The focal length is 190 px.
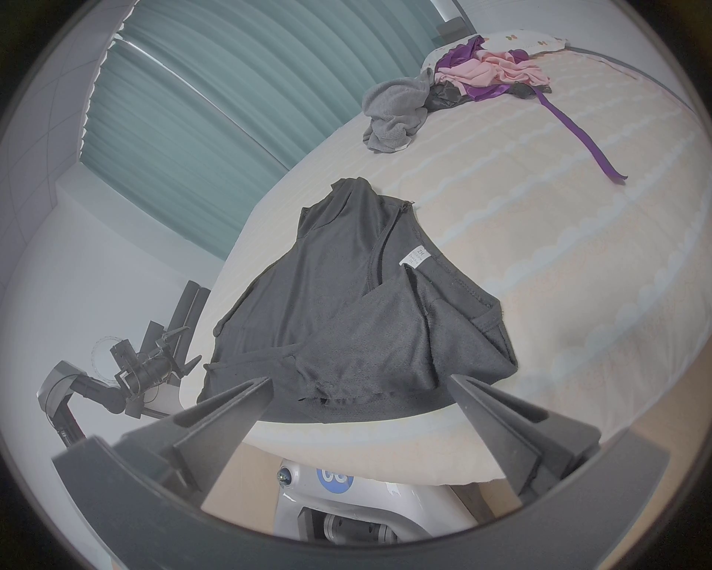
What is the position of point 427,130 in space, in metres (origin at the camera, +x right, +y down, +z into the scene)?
(0.151, -0.322, 0.320)

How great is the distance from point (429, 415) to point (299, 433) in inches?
5.89

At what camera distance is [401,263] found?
206 millimetres

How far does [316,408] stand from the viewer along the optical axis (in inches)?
6.76

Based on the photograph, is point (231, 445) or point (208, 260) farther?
point (208, 260)

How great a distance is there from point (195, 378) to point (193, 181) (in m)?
2.050

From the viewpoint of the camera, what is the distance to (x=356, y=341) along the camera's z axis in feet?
0.601

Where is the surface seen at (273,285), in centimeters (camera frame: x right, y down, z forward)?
(-16.2, 0.0, 36.5)

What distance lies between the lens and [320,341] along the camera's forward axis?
0.211m

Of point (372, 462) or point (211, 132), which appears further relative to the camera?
point (211, 132)

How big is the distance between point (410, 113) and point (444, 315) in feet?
1.484

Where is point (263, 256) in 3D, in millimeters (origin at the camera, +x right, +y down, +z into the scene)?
(-271, -84, 531)

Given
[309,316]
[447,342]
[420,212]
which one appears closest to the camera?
[447,342]

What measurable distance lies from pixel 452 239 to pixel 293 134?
1.714m

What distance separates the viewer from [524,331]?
0.107 meters

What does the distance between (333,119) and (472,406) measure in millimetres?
1766

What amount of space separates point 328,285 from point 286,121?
1.665 meters

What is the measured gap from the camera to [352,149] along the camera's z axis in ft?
1.736

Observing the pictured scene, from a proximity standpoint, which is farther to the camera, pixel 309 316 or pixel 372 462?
pixel 309 316

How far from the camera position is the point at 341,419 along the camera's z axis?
151 mm

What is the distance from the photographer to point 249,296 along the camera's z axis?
43.9 centimetres

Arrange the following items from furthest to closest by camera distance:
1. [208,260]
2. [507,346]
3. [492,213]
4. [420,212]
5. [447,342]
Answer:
1. [208,260]
2. [420,212]
3. [492,213]
4. [447,342]
5. [507,346]

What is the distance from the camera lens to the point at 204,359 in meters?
0.507
